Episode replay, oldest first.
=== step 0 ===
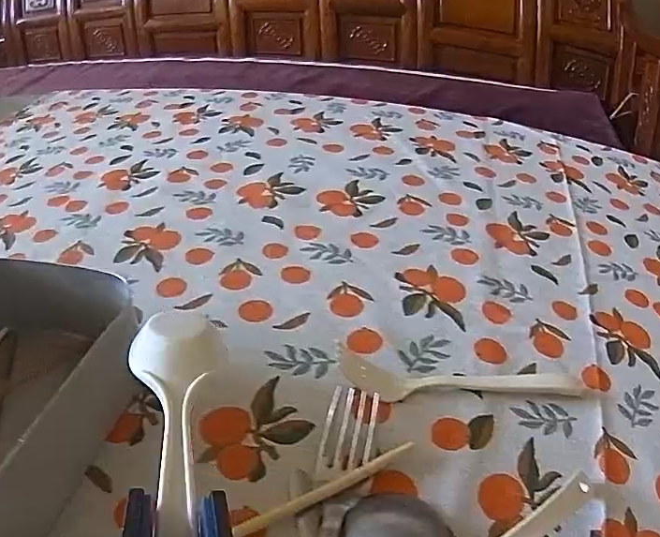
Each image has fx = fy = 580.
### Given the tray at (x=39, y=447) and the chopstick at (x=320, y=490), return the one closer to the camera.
The tray is closer to the camera.

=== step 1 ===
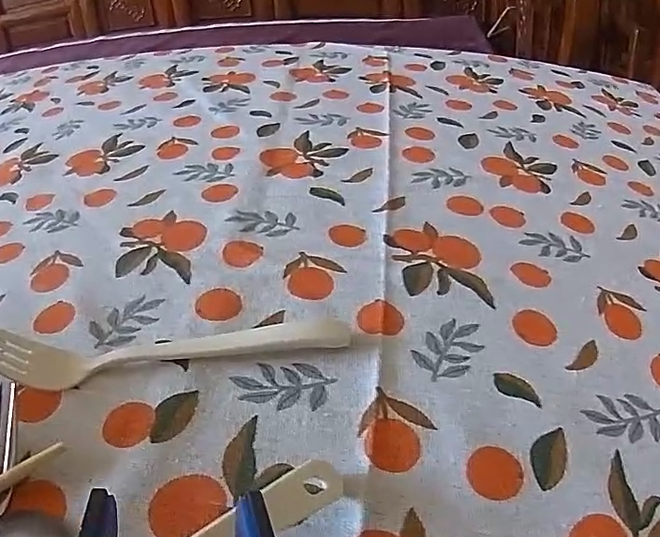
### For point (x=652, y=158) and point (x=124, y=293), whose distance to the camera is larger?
Point (x=652, y=158) sits farther back.

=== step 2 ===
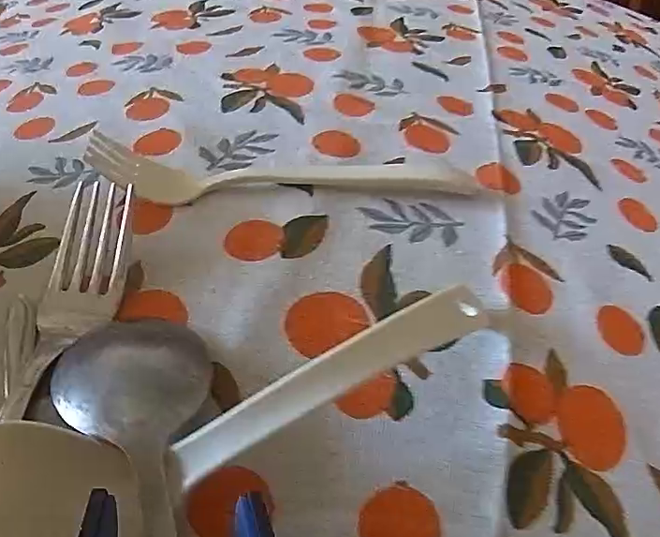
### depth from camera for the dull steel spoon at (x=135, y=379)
Estimated at 13.9 centimetres.

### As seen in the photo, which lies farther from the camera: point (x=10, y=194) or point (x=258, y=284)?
It would be point (x=10, y=194).

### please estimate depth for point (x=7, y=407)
It's about 14.1 centimetres away.

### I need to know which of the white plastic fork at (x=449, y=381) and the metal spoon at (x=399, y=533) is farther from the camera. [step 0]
The white plastic fork is further.

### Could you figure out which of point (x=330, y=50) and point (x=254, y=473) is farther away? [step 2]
Point (x=330, y=50) is farther.

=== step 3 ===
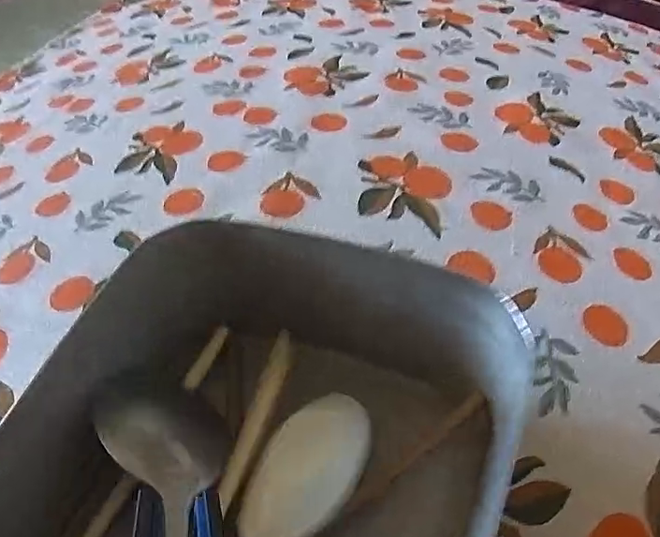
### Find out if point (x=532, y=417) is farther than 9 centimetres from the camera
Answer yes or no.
Yes.

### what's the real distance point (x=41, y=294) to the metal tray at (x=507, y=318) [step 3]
Roughly 19.8 centimetres.

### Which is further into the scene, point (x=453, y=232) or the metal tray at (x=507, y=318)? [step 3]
The more distant is point (x=453, y=232).

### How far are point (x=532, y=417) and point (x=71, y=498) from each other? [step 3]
Close to 15.7 centimetres.

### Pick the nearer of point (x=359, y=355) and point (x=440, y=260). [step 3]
Should be point (x=359, y=355).

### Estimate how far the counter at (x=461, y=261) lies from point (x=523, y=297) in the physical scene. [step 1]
Roughly 3.5 centimetres in a straight line.

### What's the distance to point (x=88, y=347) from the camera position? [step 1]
Estimated at 22.6 centimetres.

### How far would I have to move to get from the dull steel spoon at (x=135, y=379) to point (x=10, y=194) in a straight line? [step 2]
Straight line: 12.5 centimetres.

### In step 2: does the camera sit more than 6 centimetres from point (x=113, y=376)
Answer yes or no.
Yes.

